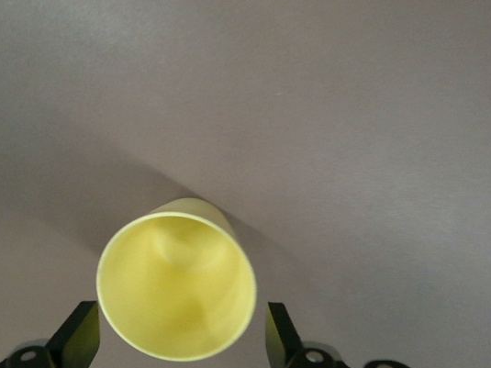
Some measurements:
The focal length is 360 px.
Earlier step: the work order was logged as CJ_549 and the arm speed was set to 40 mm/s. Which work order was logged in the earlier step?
The work order logged was CJ_549.

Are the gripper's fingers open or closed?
Open

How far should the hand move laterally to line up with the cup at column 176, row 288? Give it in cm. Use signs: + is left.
0.7

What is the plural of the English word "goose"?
Geese

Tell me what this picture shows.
A yellow cup with its open end facing the camera is on a plain grey surface, with two dark gripper fingers at the bottom edge.

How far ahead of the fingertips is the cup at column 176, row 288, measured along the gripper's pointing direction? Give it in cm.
5.9

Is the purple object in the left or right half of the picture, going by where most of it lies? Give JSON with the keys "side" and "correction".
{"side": "left", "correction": "The object is yellow, not purple."}

